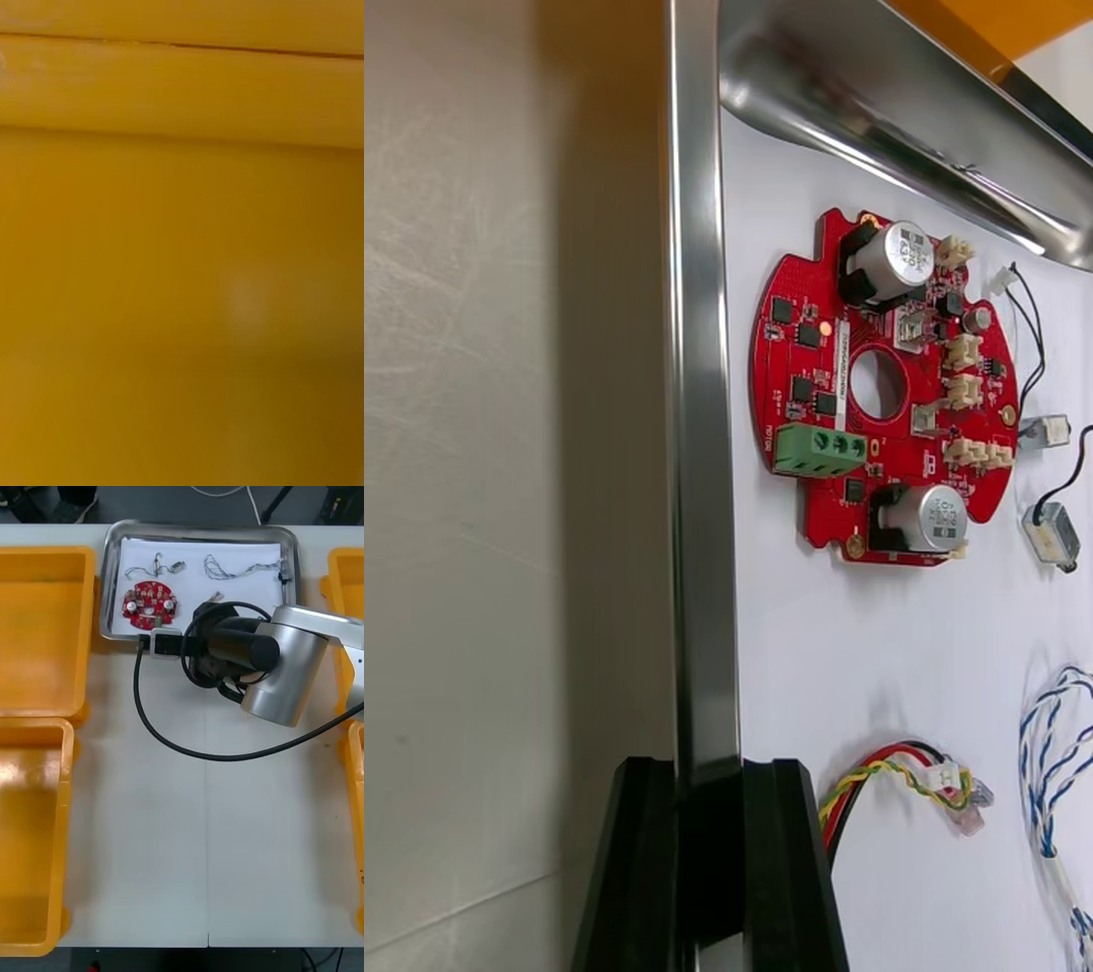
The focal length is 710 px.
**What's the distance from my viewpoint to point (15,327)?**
20.0 cm or so.

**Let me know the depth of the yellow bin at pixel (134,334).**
About 20.6 cm.

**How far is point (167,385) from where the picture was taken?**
That's 21.4 cm.

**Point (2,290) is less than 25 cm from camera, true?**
yes

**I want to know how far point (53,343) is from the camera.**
Point (53,343) sits about 20.3 cm away.

